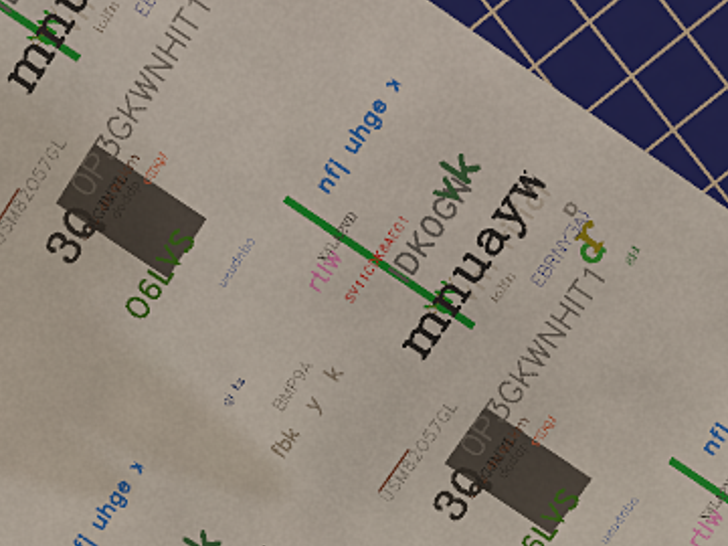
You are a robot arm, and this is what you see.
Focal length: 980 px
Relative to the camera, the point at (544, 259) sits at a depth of 5.8 inches.
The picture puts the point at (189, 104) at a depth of 5.9 inches.
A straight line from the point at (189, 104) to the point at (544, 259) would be 2.3 inches long.
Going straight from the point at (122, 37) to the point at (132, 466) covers 2.6 inches.
